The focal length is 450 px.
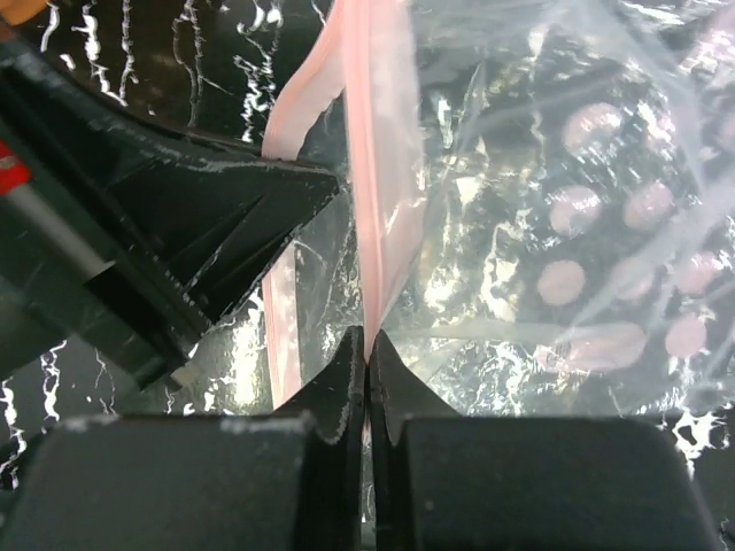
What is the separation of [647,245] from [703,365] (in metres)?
0.097

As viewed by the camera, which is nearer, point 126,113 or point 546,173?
point 126,113

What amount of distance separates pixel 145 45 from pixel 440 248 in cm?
24.5

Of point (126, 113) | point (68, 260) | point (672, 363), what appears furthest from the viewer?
point (672, 363)

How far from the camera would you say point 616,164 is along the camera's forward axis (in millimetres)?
300

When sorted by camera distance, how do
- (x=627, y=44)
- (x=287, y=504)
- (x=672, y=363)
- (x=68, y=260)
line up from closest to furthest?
(x=287, y=504)
(x=68, y=260)
(x=627, y=44)
(x=672, y=363)

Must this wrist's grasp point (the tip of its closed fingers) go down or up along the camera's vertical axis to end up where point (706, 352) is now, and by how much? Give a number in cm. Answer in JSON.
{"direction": "down", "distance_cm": 3.2}

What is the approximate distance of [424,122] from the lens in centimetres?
30.2

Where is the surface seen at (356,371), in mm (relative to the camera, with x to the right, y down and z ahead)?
(-4, 21, 106)

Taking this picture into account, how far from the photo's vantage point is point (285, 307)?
12.66 inches

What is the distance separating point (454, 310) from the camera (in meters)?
0.318

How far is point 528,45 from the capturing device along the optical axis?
0.293m

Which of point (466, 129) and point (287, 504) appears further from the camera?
point (466, 129)

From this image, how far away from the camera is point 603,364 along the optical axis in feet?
1.044

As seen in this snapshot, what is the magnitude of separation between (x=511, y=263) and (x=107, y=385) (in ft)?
1.022

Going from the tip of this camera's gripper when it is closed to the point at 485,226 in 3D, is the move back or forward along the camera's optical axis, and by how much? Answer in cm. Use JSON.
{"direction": "forward", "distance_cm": 16.0}

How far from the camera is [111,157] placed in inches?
4.42

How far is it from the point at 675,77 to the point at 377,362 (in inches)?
12.11

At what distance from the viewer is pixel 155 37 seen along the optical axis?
30.2 cm

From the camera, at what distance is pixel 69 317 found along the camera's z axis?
113mm

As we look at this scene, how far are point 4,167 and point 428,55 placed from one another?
26.5cm

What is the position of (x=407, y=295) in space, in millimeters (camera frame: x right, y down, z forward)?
(25, 11, 318)

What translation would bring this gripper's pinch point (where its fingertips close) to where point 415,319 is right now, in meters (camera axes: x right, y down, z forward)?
(0.032, 0.008, 0.171)

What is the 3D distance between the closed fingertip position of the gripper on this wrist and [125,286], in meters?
0.074

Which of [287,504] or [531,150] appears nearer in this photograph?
[287,504]

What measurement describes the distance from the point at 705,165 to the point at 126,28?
40.1cm

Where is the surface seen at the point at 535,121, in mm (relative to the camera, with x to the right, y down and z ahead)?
(109, -106, 299)
